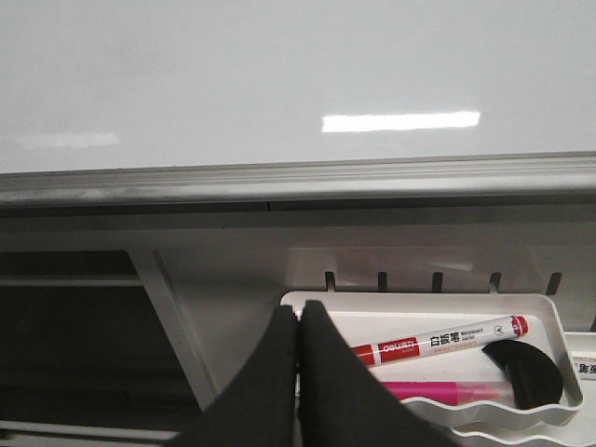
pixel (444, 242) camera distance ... 29.2 cm
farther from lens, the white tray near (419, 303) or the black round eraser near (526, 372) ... the white tray
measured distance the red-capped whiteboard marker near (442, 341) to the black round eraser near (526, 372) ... 5.5 cm
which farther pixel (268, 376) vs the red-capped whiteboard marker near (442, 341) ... the red-capped whiteboard marker near (442, 341)
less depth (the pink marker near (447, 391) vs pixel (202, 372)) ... the pink marker near (447, 391)
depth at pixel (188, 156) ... 26.2 cm
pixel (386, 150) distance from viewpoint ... 24.2 cm
